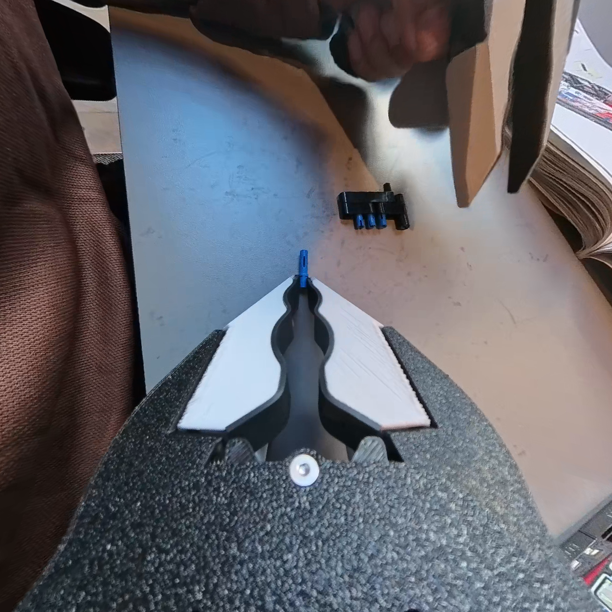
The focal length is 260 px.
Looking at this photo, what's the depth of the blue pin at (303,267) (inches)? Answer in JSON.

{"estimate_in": 6}

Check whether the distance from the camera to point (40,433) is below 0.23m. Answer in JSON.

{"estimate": true}

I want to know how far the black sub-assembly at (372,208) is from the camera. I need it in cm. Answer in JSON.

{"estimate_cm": 17}

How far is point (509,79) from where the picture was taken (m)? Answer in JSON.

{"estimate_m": 0.11}

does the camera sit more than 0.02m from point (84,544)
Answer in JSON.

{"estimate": true}

